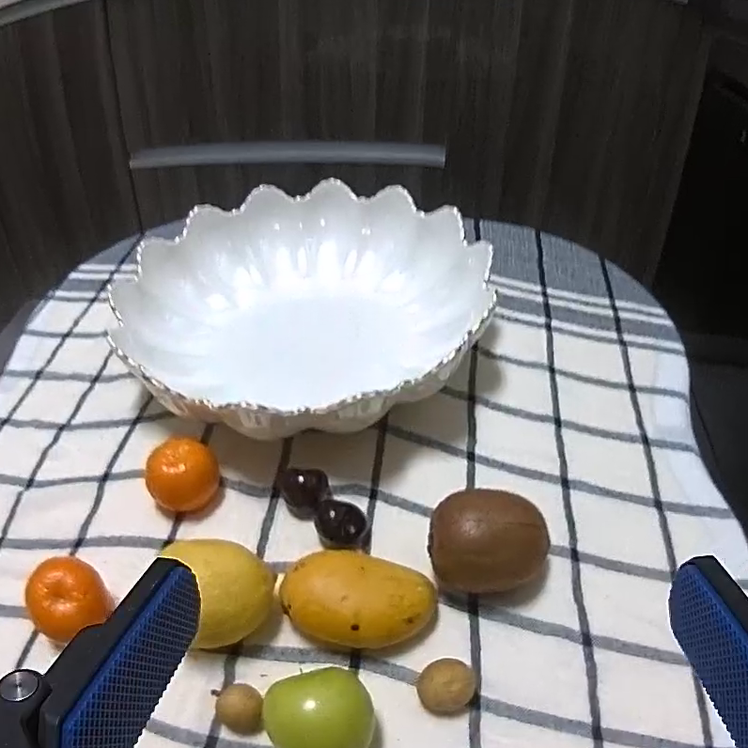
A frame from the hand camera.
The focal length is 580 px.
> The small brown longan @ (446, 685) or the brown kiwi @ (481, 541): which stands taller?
The brown kiwi
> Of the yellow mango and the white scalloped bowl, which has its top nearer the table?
The yellow mango
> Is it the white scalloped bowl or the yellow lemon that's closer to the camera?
The yellow lemon
